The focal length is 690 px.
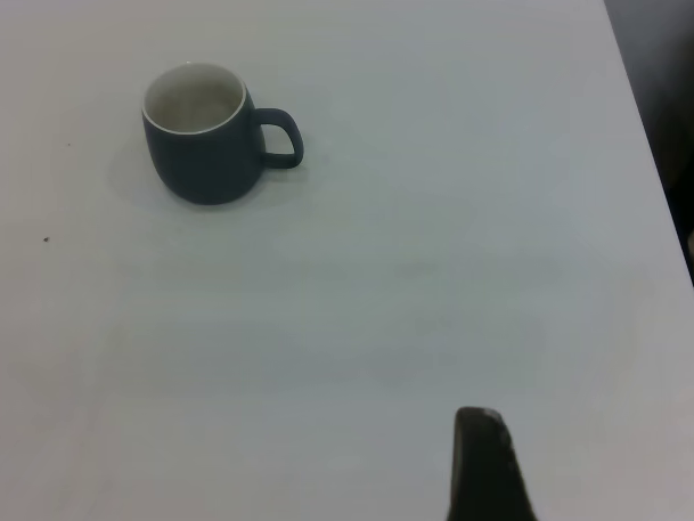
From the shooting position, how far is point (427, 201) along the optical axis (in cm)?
58.9

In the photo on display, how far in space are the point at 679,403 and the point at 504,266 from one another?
15.6 cm

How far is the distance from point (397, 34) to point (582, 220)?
10.91 inches

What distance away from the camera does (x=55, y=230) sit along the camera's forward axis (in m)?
0.580

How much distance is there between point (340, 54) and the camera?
69.4cm

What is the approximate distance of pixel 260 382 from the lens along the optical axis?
1.640 feet

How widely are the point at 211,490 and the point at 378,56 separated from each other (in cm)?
44.1

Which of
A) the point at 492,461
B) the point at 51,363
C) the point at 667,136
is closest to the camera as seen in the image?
the point at 492,461

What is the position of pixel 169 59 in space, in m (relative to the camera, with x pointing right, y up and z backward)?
(-0.176, 0.199, -0.694)

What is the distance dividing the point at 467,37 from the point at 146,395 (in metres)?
0.465

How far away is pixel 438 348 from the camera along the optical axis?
1.680 feet

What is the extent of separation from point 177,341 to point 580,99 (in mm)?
424

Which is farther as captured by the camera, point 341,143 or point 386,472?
point 341,143

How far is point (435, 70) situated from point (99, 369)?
0.413 metres

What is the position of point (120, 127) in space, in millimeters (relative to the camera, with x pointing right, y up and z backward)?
(-209, 123, -644)

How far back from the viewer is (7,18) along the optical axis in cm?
73.5

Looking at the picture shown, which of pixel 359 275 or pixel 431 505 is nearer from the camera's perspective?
pixel 431 505

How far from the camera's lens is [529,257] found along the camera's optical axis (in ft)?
1.822

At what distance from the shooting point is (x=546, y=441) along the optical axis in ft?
1.548

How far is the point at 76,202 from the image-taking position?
1.957 feet

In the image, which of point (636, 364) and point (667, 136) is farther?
point (667, 136)

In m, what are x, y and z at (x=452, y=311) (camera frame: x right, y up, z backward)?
(0.081, -0.039, -0.529)

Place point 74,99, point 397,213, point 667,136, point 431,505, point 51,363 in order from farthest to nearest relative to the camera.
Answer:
point 667,136 → point 74,99 → point 397,213 → point 51,363 → point 431,505
